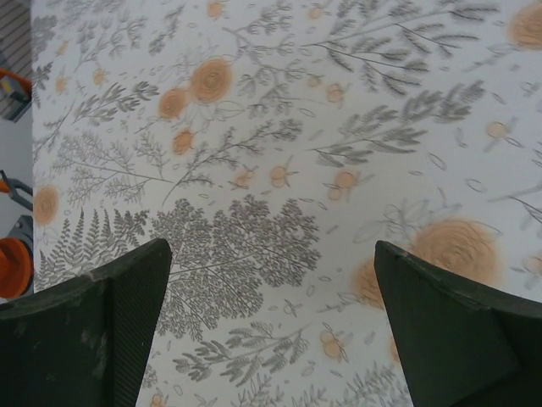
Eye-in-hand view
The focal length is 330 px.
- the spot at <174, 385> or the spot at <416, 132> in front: the spot at <416, 132>
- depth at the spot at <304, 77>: 0.241 meters
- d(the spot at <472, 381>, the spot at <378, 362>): 0.132 meters
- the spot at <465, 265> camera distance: 0.185 meters
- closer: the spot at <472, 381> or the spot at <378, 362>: the spot at <472, 381>
